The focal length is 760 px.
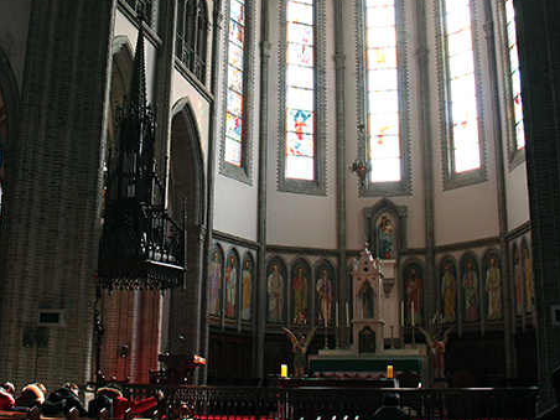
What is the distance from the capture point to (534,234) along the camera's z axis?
12.3 m

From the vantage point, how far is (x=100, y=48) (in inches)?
572

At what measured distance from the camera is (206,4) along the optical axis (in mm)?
22349

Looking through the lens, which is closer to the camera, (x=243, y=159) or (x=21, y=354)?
(x=21, y=354)

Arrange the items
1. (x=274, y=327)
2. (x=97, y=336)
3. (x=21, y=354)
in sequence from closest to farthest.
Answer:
(x=21, y=354) → (x=97, y=336) → (x=274, y=327)

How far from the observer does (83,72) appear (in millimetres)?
14518

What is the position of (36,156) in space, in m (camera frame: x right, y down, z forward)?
(-4.51, -0.99, 13.89)

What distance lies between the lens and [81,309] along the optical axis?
13.4 meters

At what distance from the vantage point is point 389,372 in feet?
50.1

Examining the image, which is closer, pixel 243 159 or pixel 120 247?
pixel 120 247

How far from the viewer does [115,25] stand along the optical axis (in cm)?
1604

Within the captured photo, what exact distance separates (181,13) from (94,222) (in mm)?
8669

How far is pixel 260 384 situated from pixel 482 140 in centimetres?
986

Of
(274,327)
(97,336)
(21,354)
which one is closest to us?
(21,354)

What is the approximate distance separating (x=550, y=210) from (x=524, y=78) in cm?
228

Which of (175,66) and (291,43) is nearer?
(175,66)

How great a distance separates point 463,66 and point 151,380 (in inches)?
574

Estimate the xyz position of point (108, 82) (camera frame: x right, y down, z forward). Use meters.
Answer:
(-3.37, -2.50, 14.70)

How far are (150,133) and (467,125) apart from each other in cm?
1266

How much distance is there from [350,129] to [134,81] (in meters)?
12.5

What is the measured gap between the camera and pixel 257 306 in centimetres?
2361

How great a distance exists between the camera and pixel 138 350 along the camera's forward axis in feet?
58.9

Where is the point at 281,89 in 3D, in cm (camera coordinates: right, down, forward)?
(6, -405, 2544)
